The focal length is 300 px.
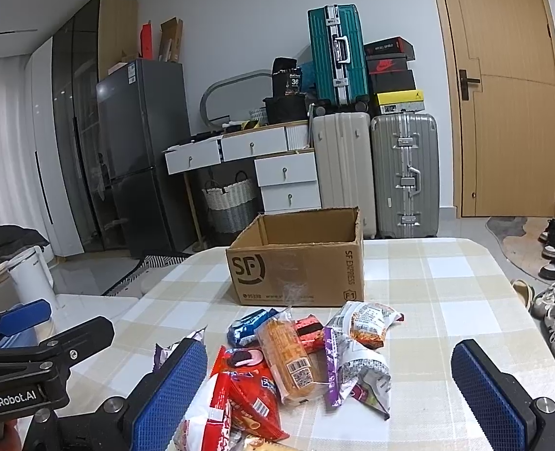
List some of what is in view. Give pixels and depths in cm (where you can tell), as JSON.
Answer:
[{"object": "kettle", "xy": [31, 274]}, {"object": "open cardboard box", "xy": [298, 265], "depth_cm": 45.4}]

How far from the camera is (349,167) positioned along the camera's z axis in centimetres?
172.6

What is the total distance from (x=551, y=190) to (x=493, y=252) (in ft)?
4.379

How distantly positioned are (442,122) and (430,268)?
2023 mm

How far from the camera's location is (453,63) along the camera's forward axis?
182.3cm

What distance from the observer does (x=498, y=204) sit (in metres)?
2.083

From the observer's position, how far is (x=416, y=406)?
0.821ft

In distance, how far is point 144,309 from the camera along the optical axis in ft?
1.869

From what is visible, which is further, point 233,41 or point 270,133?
point 233,41

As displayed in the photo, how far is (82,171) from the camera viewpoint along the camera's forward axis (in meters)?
2.512

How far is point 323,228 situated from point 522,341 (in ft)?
1.377

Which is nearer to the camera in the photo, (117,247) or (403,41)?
(403,41)

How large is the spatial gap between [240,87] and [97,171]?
4.995ft

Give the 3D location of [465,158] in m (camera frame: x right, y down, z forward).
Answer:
(1.517, -0.606, 2.066)

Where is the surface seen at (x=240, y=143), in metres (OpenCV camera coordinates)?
(-0.258, -0.544, 1.939)

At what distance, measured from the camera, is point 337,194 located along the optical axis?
1.826m

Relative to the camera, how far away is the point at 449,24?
5.587 feet

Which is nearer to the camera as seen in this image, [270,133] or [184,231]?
[270,133]
